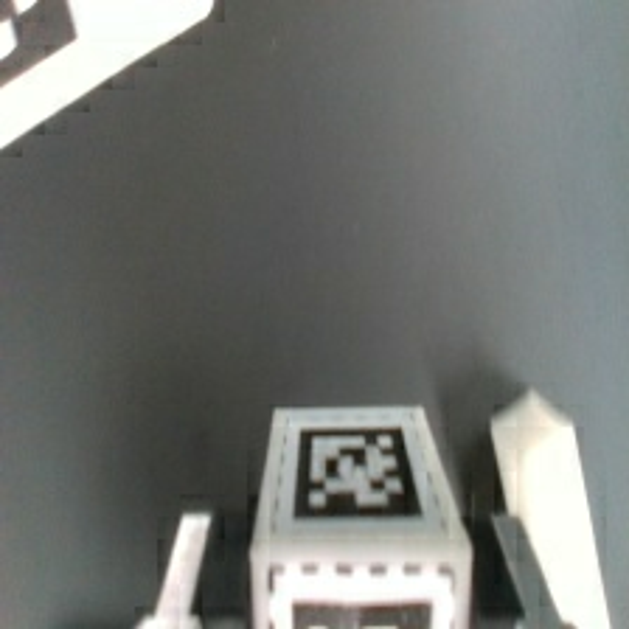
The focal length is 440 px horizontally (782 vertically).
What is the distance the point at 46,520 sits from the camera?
0.197 metres

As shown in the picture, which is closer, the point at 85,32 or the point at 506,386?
the point at 85,32

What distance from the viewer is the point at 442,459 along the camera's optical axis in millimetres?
209

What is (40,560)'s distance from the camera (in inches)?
7.80

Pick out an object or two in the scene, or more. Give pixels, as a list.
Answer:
- small white block (360, 492)

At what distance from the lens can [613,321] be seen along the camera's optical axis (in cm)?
20.9

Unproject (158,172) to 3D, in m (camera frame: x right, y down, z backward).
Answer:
(-0.067, -0.032, -0.186)

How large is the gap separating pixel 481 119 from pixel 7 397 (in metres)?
0.215

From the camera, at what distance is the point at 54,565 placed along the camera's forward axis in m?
0.199

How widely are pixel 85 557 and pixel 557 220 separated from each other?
22.9cm

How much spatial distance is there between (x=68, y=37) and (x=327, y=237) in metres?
0.113

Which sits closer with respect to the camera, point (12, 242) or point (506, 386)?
point (12, 242)

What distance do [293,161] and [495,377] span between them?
109 millimetres

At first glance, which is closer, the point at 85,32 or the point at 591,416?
the point at 85,32

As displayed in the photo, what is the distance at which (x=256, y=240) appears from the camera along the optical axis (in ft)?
0.630

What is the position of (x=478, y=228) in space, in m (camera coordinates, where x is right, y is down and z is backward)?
(0.072, -0.020, -0.199)

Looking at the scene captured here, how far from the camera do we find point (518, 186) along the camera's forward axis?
0.199 m

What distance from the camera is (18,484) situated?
19.4cm
